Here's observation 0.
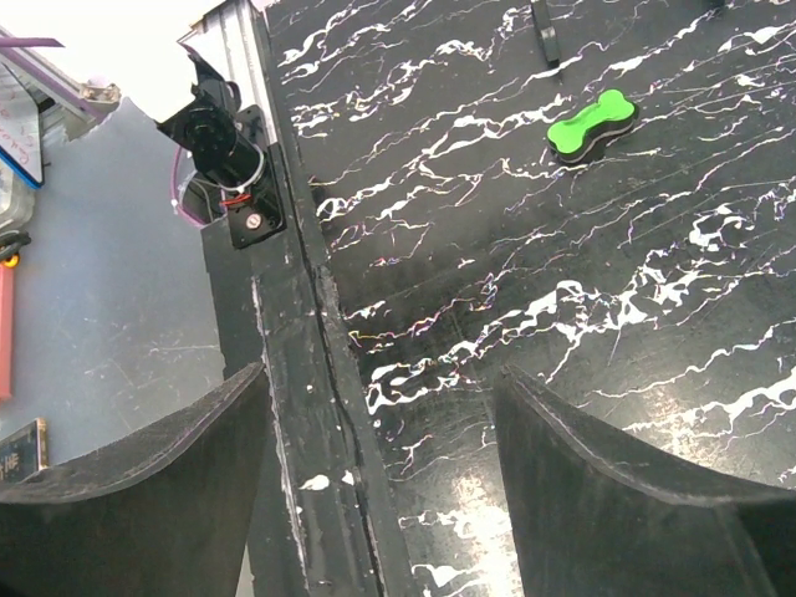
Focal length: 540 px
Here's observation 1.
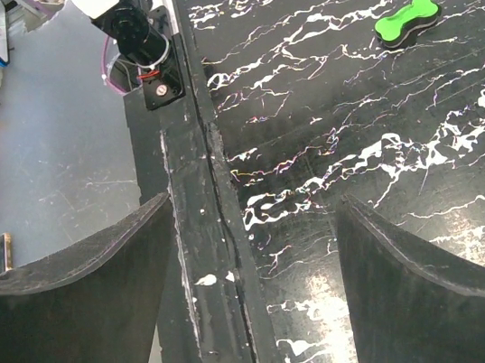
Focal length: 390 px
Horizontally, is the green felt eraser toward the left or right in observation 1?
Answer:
Right
